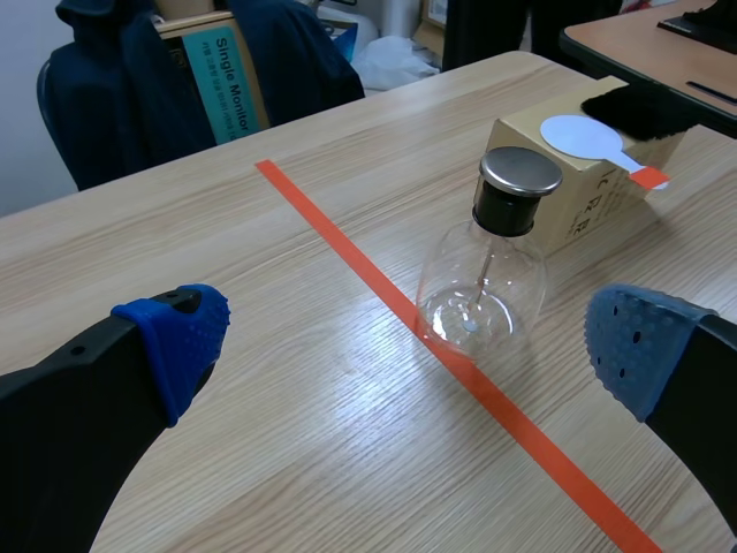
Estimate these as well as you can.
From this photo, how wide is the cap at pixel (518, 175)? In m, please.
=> Something like 0.042 metres.
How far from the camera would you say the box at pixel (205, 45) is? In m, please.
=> Somewhere near 0.555 metres.
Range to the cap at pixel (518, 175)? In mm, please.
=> Somewhere near 266 millimetres.
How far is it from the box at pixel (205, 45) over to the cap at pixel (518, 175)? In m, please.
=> approx 0.472 metres
